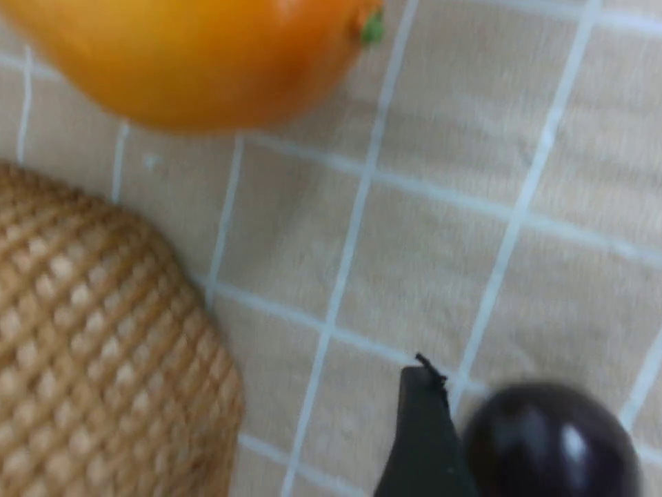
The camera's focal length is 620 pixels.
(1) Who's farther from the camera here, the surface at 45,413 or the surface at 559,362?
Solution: the surface at 559,362
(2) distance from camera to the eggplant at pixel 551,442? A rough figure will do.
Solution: 14 cm
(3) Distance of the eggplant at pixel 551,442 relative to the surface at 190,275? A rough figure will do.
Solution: 11 cm
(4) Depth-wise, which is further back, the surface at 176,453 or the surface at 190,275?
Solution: the surface at 190,275
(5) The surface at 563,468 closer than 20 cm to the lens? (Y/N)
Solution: Y
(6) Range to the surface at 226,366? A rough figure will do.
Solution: 18 cm
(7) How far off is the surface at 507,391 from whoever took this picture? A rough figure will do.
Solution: 15 cm
